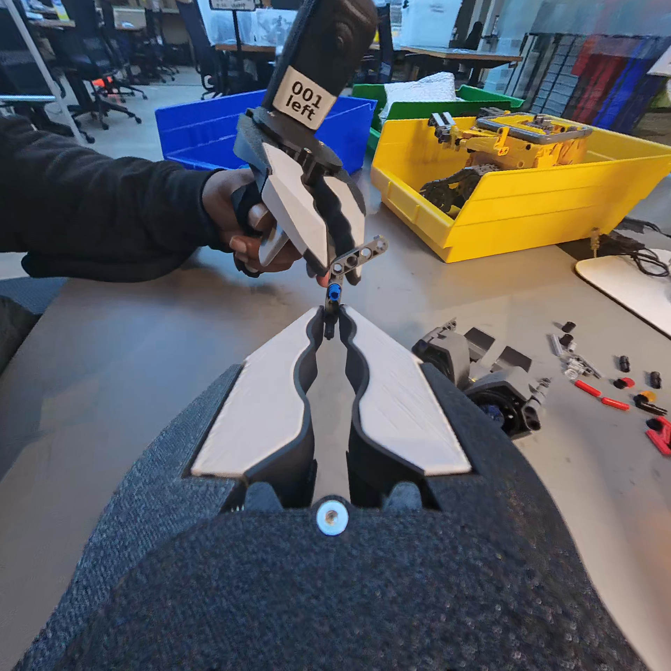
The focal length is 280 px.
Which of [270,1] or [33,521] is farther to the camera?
[270,1]

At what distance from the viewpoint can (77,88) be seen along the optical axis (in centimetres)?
304.1

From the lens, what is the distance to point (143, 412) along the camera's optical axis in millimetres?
195

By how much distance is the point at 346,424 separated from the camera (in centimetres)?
19.5

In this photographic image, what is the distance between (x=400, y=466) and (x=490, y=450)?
2.3cm

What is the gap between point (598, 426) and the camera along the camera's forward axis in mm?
199

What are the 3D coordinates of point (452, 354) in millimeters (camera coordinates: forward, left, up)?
(178, -74, -12)

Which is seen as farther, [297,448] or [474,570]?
[297,448]

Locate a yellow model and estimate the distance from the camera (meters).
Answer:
(508, 141), 0.313 meters

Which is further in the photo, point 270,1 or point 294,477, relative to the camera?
point 270,1

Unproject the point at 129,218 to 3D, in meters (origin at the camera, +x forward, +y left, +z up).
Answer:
(0.265, 0.194, 0.110)

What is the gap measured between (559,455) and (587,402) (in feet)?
0.19

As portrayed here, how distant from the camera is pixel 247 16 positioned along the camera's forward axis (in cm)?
201.9

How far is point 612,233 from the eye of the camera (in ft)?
1.30

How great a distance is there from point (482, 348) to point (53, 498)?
0.29 m

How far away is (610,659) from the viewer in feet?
0.13

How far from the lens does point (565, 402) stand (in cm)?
21.1

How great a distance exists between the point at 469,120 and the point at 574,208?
21.0cm
